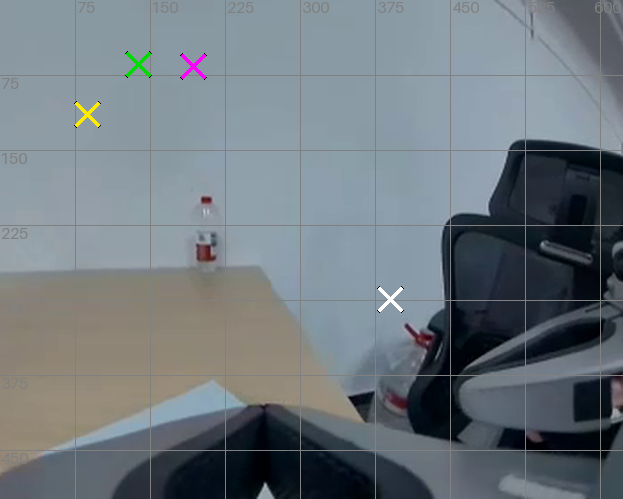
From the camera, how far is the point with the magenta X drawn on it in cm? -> 68.2 centimetres.
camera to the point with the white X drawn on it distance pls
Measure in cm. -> 114.7 centimetres.
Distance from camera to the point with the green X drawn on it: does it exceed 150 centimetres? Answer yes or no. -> No.
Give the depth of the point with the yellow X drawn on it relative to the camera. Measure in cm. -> 59.1 centimetres.
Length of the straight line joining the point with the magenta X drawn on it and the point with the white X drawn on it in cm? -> 113.3 centimetres.
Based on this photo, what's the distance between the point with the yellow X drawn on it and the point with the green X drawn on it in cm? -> 21.4 centimetres.
